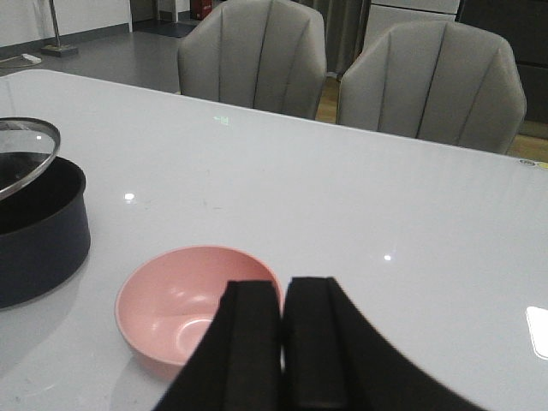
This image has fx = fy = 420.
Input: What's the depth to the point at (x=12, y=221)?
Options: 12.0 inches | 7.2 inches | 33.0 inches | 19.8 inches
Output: 19.8 inches
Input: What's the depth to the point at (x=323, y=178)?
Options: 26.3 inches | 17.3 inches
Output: 26.3 inches
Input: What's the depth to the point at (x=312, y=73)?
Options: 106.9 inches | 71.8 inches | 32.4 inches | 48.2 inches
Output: 48.2 inches
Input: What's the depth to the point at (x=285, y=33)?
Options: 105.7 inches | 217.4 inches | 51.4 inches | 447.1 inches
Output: 51.4 inches
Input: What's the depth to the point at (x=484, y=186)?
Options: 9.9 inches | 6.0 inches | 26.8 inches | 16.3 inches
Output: 26.8 inches
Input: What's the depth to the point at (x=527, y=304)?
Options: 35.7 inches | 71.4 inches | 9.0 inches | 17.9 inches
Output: 17.9 inches
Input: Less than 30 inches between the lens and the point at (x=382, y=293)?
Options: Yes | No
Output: Yes
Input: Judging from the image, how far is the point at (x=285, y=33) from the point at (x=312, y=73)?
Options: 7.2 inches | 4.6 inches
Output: 7.2 inches
